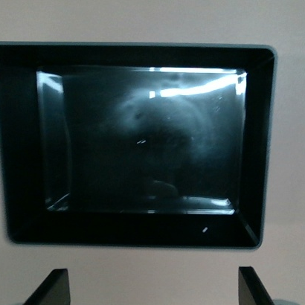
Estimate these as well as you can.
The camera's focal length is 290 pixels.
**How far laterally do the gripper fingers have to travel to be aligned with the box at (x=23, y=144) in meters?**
Left: 0.194m

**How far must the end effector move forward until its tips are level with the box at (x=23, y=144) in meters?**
Approx. 0.243m

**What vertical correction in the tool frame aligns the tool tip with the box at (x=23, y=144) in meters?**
Up: 0.064m

